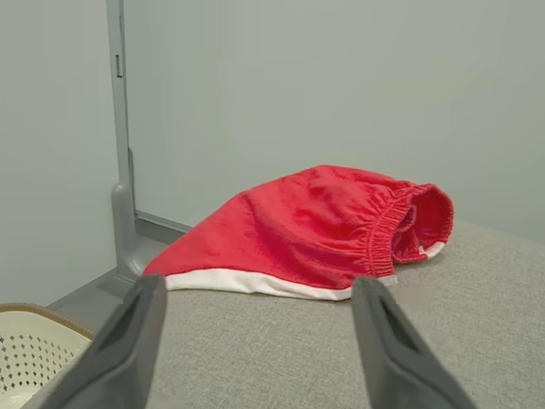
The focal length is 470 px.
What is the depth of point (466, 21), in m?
0.697
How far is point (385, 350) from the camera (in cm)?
8.5
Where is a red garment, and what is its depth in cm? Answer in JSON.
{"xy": [317, 230], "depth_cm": 40.3}
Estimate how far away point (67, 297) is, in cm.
82.8
